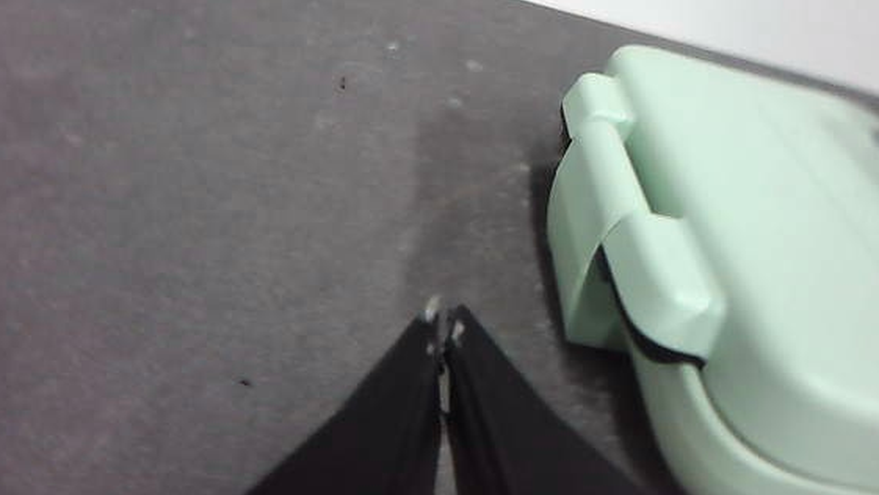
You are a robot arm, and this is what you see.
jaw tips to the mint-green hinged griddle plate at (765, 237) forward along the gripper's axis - 12 cm
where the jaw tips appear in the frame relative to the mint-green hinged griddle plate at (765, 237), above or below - below
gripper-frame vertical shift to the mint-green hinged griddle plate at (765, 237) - down by 4 cm
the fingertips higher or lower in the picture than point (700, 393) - higher
